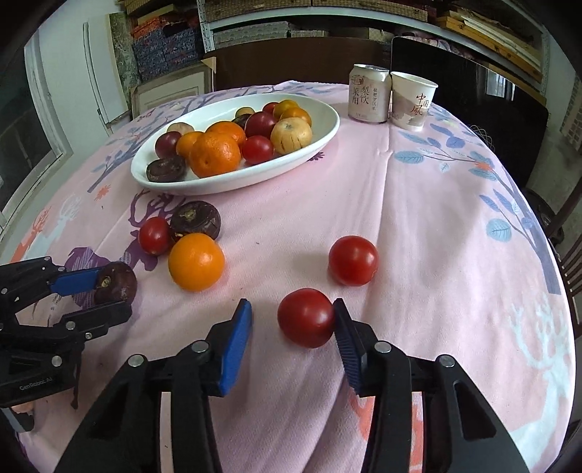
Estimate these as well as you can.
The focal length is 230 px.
Prompt: Depth to the orange at (195, 260), please. I need it in cm.
Response: About 12.1 cm.

Prompt: To pick up the red tomato at (306, 317), how wide is it across, in cm?
Response: Maybe 2.8 cm.

Prompt: Is it the paper cup at (413, 92) or the dark fruit at (116, 278) that's farther from the camera?
Response: The farther one is the paper cup.

Prompt: From where this photo was taken, how far away is the red tomato at (306, 317), in cm?
Response: 10.2 cm from the camera.

